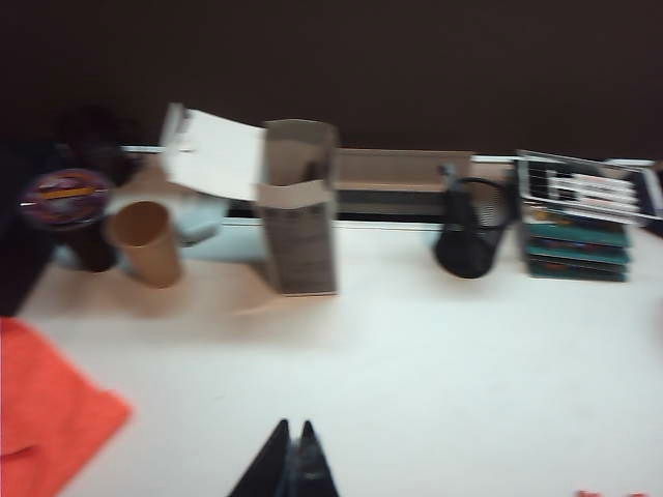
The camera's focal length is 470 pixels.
The camera sees pixel (x=92, y=150) at a depth of 26.8 inches.
The photo places pixel (x=565, y=437) at a depth of 19.2 inches.
Measured in 3D, the distance from pixel (x=239, y=136) to pixel (x=92, y=150) is 11.1 inches.
